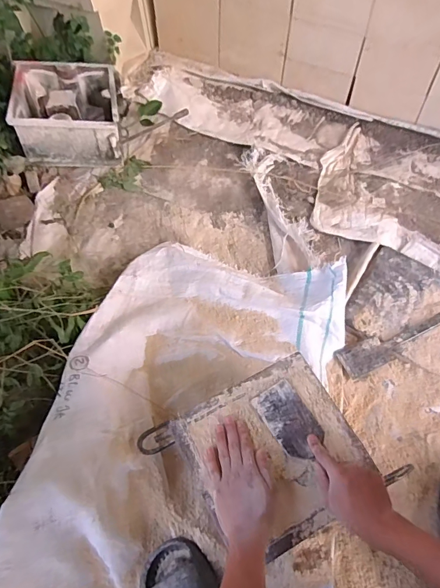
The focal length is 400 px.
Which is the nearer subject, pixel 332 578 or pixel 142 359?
pixel 332 578

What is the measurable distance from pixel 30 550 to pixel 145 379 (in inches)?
12.48

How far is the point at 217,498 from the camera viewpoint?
52.4cm

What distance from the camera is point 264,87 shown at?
124.0 centimetres

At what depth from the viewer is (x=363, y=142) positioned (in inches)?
45.47

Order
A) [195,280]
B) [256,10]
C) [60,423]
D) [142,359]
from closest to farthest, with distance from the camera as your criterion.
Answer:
[60,423]
[142,359]
[195,280]
[256,10]

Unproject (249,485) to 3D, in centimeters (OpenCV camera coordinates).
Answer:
(4.0, 26.4, 51.6)

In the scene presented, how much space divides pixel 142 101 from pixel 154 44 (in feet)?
0.771

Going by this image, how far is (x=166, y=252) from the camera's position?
90.0 centimetres

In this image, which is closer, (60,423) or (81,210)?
(60,423)

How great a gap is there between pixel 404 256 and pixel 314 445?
557 mm

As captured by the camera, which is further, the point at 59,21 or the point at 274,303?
the point at 59,21

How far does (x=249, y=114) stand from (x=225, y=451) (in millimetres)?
967

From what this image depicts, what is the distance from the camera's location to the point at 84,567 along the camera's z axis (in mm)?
559

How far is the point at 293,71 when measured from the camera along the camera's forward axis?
3.906ft

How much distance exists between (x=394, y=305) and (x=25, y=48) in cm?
111.4

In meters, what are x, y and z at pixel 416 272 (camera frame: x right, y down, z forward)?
(0.445, -0.046, 0.880)

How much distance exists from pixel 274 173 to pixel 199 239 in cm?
27.9

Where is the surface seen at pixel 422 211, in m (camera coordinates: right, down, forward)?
(0.512, -0.203, 1.000)

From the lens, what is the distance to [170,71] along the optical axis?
1.253 m

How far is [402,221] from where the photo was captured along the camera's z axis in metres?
0.967

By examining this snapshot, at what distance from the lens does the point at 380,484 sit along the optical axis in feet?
1.591

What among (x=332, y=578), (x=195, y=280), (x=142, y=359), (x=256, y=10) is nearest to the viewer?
(x=332, y=578)
